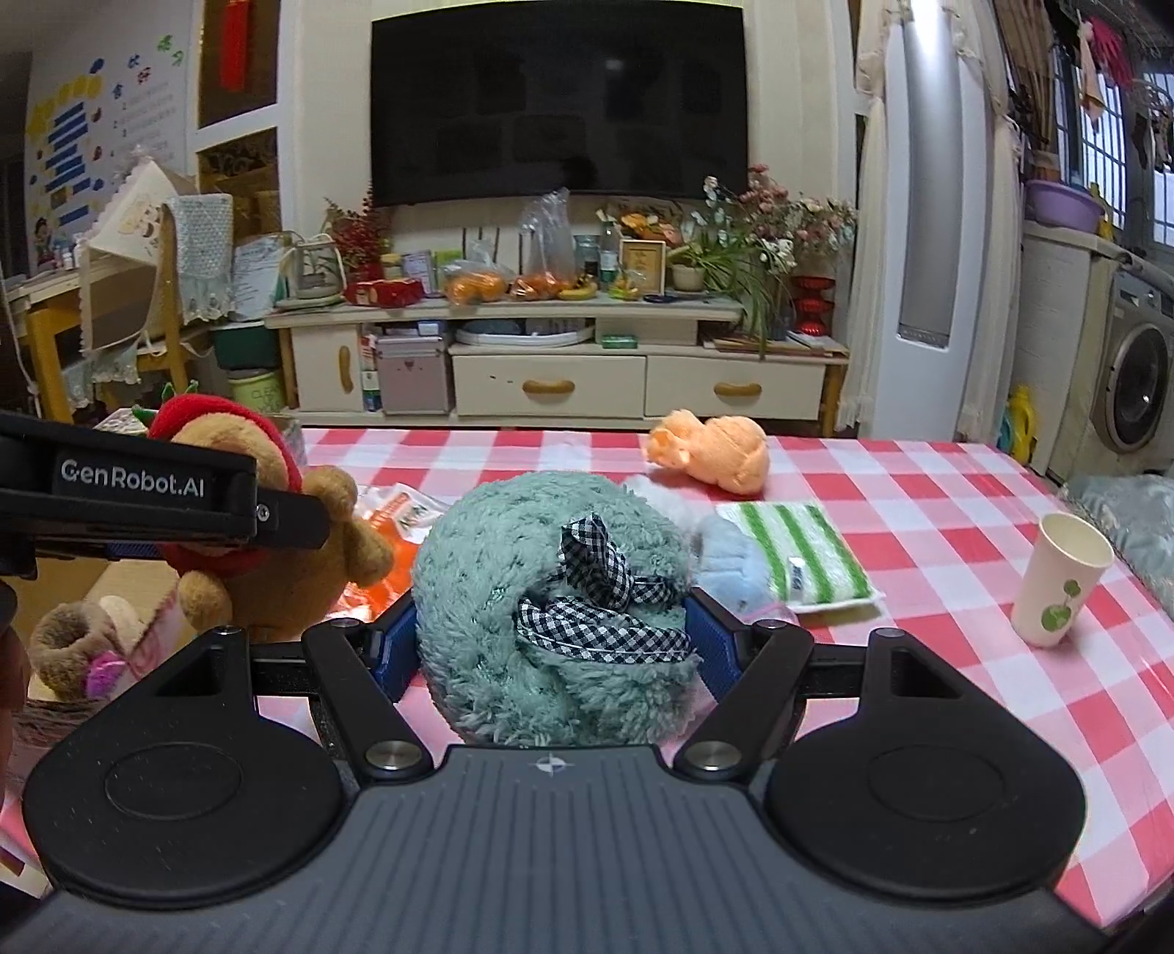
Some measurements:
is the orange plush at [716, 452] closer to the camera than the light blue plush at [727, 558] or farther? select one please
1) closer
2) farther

2)

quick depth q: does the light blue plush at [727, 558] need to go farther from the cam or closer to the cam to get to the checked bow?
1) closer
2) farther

1)

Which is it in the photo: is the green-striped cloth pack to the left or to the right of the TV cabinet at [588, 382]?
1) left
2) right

2)

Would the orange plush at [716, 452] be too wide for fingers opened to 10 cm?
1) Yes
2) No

2)

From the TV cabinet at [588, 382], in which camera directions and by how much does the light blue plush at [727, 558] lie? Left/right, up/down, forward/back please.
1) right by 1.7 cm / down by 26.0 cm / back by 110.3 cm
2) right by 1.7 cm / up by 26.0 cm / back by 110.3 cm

1)

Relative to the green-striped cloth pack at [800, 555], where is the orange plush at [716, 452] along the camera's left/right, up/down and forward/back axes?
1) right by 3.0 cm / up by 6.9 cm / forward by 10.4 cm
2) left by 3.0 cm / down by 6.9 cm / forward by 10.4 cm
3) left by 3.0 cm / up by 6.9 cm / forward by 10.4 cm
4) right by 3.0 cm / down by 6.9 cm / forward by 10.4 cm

3)

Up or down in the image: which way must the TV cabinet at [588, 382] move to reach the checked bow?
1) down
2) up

1)

